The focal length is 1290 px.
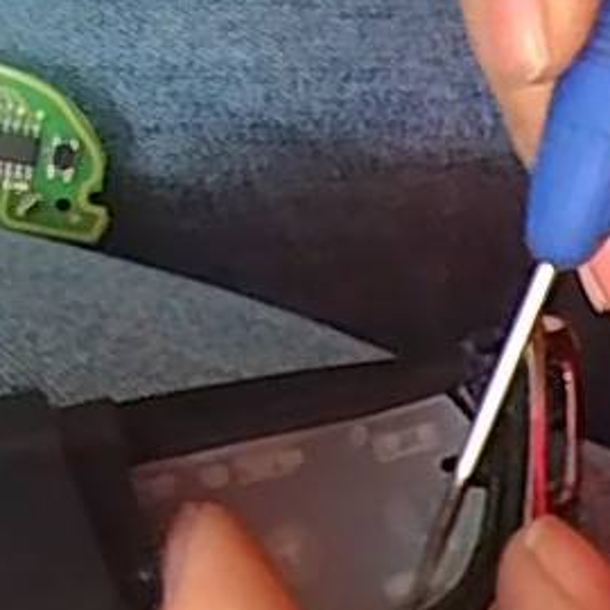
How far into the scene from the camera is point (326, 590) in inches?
4.91

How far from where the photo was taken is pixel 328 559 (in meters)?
0.13

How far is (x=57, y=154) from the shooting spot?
164mm

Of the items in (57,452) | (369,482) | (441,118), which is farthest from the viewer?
(441,118)

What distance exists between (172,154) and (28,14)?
0.089ft

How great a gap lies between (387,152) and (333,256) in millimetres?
18

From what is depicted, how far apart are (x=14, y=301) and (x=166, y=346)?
0.02 meters

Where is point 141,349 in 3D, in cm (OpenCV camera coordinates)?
(-1.8, 0.5, 14.2)

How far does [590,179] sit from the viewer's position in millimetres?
113

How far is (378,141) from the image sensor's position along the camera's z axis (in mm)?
191

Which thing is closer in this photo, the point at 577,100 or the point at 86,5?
the point at 577,100

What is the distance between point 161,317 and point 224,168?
0.04 m

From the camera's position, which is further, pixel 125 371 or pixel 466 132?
pixel 466 132

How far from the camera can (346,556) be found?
0.13m

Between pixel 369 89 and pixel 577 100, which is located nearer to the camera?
pixel 577 100

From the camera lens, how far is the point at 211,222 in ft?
0.61

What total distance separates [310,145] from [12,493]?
0.313 ft

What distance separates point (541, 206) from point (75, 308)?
5.5 cm

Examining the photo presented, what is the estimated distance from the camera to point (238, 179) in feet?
0.60

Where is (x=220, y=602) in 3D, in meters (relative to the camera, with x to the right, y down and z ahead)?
(-0.007, 0.023, 0.099)

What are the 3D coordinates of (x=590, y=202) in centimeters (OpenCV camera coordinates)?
(2.5, -0.9, 11.4)

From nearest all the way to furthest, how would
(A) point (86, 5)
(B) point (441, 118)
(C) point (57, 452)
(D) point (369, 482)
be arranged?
(C) point (57, 452) → (D) point (369, 482) → (A) point (86, 5) → (B) point (441, 118)

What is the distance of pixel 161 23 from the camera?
0.18 m
